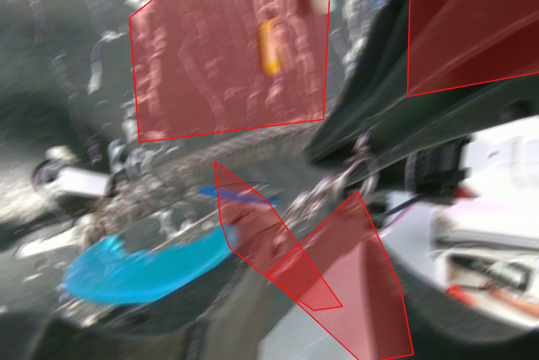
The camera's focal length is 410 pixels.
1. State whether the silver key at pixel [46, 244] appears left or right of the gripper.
left
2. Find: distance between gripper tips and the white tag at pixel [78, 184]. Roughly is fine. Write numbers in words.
eighteen centimetres
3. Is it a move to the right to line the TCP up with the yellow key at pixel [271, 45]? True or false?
false
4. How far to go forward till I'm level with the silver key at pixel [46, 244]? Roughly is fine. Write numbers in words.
five centimetres
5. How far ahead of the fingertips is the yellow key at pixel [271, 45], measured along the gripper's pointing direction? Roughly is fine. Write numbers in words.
twenty-eight centimetres
